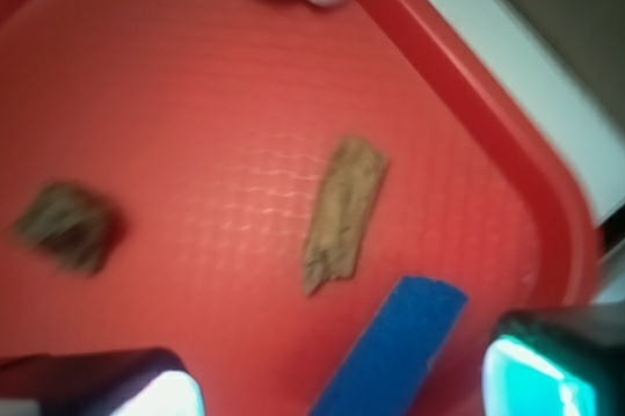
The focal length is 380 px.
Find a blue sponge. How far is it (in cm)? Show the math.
Location: (387, 364)
Edges: (357, 342), (424, 382)
Span in pixels = sqrt((424 - 357)^2 + (382 - 342)^2) = 78 px
True span: about 2.8 cm
Depth = focal length * true span / span in pixels = 380 * 2.8 / 78 = 13.6 cm
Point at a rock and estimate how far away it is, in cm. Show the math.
Location: (67, 225)
Edges: (31, 203), (108, 247)
Span in pixels = sqrt((108 - 31)^2 + (247 - 203)^2) = 89 px
True span: about 3.4 cm
Depth = focal length * true span / span in pixels = 380 * 3.4 / 89 = 14.5 cm
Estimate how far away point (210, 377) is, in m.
0.157
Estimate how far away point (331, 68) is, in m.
0.170
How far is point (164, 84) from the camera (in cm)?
17.0
